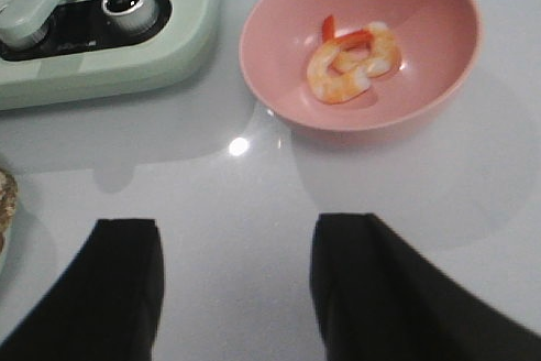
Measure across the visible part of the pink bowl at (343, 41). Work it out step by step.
Actual size: about 12.8 cm
Edge pixels: (241, 39), (478, 44)
Apparent size = sqrt((478 - 241)^2 + (44 - 39)^2) = 237 px
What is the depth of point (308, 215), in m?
0.315
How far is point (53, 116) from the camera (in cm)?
41.8
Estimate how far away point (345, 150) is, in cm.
33.0
